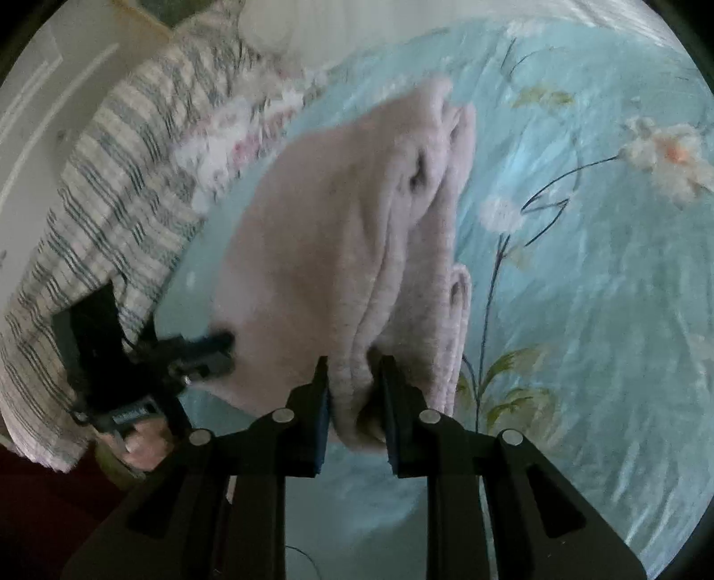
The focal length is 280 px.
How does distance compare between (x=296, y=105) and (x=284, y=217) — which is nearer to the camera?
(x=284, y=217)

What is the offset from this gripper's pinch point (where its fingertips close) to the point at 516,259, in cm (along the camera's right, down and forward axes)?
(8.8, -5.8, 0.4)

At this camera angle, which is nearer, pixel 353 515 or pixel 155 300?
pixel 353 515

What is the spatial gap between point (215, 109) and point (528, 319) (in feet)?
2.39

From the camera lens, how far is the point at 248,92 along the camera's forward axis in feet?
1.60

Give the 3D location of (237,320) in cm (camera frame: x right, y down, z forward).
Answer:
(-9.2, 1.7, 20.2)

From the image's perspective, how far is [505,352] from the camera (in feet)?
0.38

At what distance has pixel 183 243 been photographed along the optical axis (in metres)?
0.51

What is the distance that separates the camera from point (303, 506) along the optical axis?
133 mm

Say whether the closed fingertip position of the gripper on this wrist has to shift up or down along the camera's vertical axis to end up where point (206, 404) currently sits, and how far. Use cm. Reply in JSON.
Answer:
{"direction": "down", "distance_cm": 7.0}

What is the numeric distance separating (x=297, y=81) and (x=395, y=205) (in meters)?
0.60

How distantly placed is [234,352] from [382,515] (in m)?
0.15

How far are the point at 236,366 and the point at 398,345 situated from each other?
0.436ft

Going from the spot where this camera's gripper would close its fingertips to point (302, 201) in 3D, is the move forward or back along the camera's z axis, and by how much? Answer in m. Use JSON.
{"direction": "forward", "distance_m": 0.075}

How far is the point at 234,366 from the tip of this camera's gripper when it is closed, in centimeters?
11.0

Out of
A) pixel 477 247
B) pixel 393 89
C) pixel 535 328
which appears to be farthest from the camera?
pixel 393 89

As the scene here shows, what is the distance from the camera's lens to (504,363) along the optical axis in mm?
114

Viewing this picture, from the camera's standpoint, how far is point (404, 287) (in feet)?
0.38

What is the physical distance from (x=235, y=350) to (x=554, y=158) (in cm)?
27.6

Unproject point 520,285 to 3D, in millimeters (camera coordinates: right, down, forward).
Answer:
(87, -7, 126)

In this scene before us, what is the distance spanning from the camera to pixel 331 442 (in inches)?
5.61

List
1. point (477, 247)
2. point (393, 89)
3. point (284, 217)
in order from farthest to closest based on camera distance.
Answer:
1. point (393, 89)
2. point (284, 217)
3. point (477, 247)

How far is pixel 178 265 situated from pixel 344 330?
53.7 cm

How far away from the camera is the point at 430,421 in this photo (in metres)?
0.07

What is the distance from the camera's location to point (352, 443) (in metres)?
0.11

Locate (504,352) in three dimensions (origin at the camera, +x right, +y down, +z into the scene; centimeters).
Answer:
(7.2, 2.6, 11.7)

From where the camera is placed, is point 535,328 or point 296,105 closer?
point 535,328
